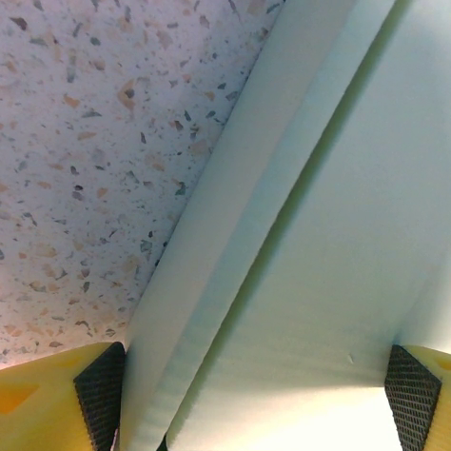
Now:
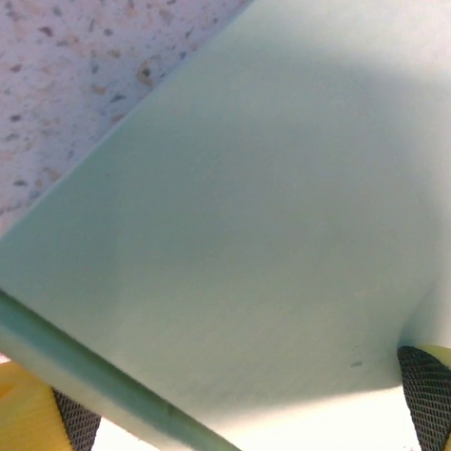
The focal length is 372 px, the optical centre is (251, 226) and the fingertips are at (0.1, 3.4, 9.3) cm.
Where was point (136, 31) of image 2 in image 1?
[127, 48]
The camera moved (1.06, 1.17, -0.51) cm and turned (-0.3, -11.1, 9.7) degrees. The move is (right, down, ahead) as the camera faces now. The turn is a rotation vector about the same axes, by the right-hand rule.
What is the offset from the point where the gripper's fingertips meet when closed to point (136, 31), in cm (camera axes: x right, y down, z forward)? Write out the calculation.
Match in image 1: (127, 48)
Lens distortion: small
With the camera's turn undone = (127, 48) rotated by (0.3, 11.1, -9.7) degrees = (176, 71)
Disparity in x = 176 − 136 = 40 px
Pixels from centre = 176 − 251 = -75 px
Depth = (focal length × move right − pixels from centre × move ahead) ÷ disparity = (372 × 1.06 − (-75) × (-0.51)) ÷ 40 = (394.32 − 38.25) ÷ 40 = 356.07 ÷ 40 = 8.9 cm
Right of the camera = (x − centre x) × depth ÷ focal length = (136 − 251) × 8.9 ÷ 372 = -2.8 cm
Down from the camera = (y − centre y) × depth ÷ focal length = (31 − 226) × 8.9 ÷ 372 = -4.7 cm
From the fingertips = (right, down, depth) − fingertips = (-2.8, -4.7, 8.9) − (0.1, 3.4, 9.3) = (-2.9, -8.1, -0.4) cm
Between the fingers? no
